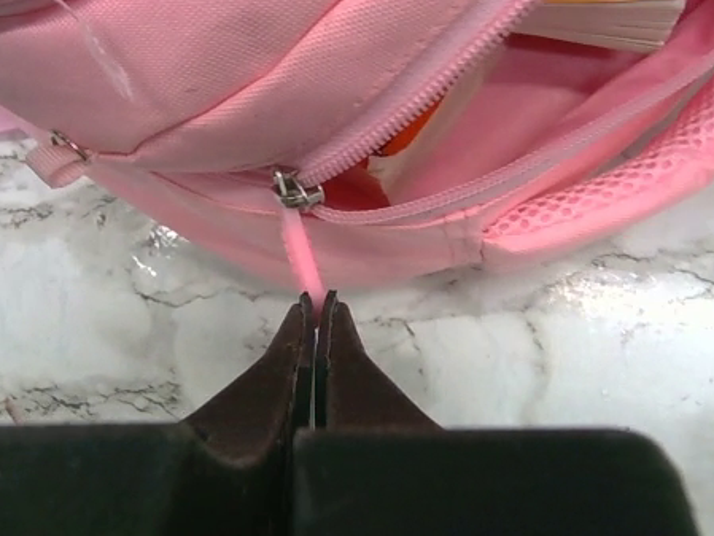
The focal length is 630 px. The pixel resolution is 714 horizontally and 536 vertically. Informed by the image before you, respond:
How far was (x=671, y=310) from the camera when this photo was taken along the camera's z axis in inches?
8.30

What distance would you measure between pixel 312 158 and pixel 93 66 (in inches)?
1.90

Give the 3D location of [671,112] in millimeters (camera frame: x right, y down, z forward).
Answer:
(87, -43, 172)

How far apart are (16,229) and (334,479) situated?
0.873 feet

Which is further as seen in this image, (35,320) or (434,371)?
(35,320)

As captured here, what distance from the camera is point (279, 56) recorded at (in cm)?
11.6

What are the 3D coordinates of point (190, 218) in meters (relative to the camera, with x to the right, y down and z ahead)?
(-0.047, -0.014, 0.175)

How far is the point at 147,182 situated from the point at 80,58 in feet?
0.140

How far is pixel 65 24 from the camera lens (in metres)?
0.119

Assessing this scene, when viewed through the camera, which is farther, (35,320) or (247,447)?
(35,320)

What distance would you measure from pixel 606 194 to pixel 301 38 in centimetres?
9.2

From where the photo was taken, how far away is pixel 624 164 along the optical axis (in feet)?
0.547

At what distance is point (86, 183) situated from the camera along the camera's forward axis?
25.5cm

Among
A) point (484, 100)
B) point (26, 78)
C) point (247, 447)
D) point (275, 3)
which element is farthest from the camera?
point (484, 100)

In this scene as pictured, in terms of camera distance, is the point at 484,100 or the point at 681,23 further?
the point at 484,100

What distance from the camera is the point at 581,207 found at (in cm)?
16.2

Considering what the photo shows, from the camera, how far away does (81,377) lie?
24.3 centimetres

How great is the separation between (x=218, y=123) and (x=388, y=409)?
7.0cm

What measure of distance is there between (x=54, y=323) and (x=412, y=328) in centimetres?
14.3

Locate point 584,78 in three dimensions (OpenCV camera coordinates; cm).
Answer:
(6.8, -5.6, 18.4)

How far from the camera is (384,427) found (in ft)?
0.258

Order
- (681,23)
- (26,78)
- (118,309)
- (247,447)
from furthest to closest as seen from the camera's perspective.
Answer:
(118,309), (681,23), (26,78), (247,447)

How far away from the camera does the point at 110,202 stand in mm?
251
